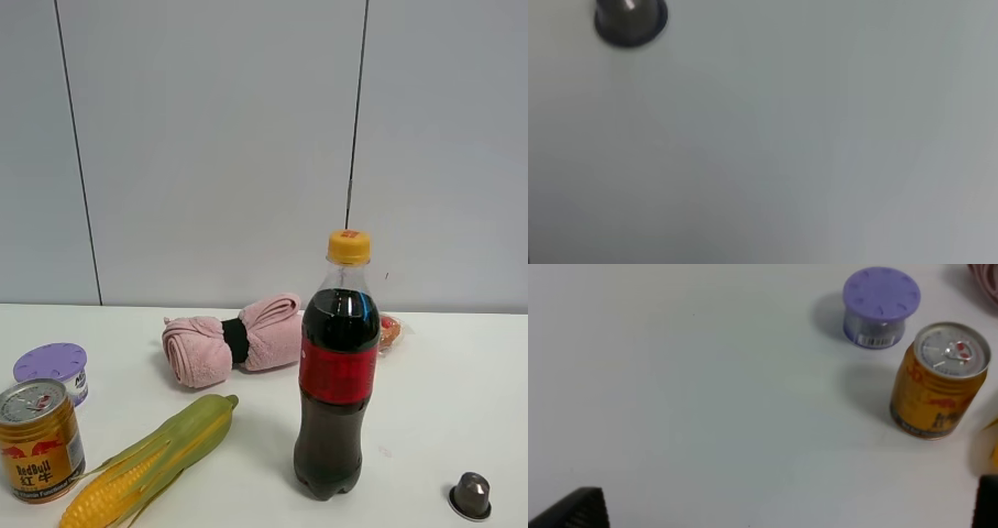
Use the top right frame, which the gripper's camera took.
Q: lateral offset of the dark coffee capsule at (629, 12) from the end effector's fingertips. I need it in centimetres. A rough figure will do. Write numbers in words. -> left ten centimetres
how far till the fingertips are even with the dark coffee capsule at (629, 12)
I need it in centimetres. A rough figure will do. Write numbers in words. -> twenty-five centimetres
